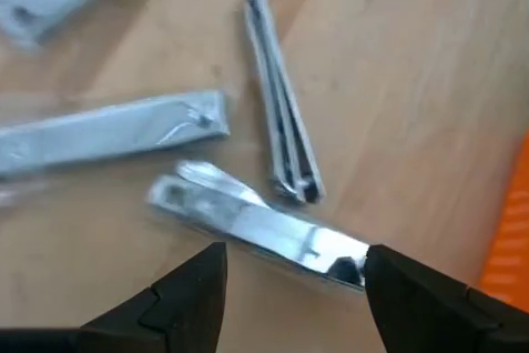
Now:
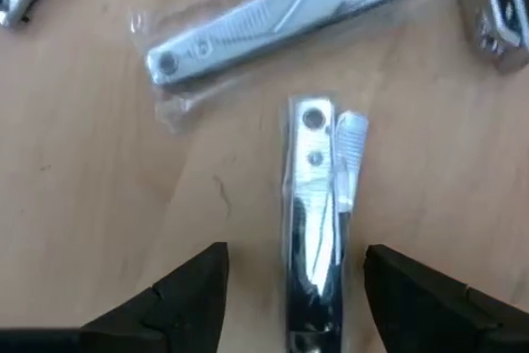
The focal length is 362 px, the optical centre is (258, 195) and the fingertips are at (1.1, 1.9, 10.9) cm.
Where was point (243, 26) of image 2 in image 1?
[63, 140]
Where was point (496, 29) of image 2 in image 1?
[278, 178]
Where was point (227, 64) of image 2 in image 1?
[43, 169]
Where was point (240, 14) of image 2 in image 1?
[61, 129]
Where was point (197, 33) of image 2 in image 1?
[14, 136]
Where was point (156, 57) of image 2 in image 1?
out of view
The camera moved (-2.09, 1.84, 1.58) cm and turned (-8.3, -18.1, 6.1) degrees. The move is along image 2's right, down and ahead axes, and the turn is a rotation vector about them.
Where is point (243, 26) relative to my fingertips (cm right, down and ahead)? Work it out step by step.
Same point in image 1: (63, 140)
Lens distortion: small
Corrected for the turn = (63, 140) rotated by (8.3, 18.1, -6.1) degrees = (183, 107)
Parallax in y = 107 - 26 = 81 px
Pixels from centre = 107 - 195 = -88 px
Depth = (focal length * move down - pixels from centre * move ahead) / parallax = (362 * 1.84 - (-88) * 1.58) / 81 = (666.08 - (-139.04)) / 81 = 805.12 / 81 = 9.9 cm
Right of the camera = (x - centre x) * depth / focal length = (243 - 258) * 9.9 / 362 = -0.4 cm
Down from the camera = (y - centre y) * depth / focal length = (26 - 195) * 9.9 / 362 = -4.6 cm
Offset = (right, down, depth) - fingertips = (-0.4, -4.6, 9.9) - (1.1, 1.9, 10.9) = (-1.5, -6.5, -1.0) cm
Between the fingers? no
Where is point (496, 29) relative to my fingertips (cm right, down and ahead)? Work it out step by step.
Same point in image 1: (278, 178)
Lens distortion: small
Corrected for the turn = (278, 178) rotated by (8.3, 18.1, -6.1) degrees = (395, 112)
Parallax in x = 395 - 496 = -101 px
Pixels from centre = 395 - 258 = 137 px
Depth = (focal length * move right - pixels from centre * move ahead) / parallax = (362 * (-2.09) - 137 * 1.58) / (-101) = (-756.58 - 216.46) / (-101) = -973.04 / (-101) = 9.6 cm
Right of the camera = (x - centre x) * depth / focal length = (496 - 258) * 9.6 / 362 = 6.3 cm
Down from the camera = (y - centre y) * depth / focal length = (29 - 195) * 9.6 / 362 = -4.4 cm
Offset = (right, down, depth) - fingertips = (6.3, -4.4, 9.6) - (1.1, 1.9, 10.9) = (5.2, -6.3, -1.3) cm
Between the fingers? no
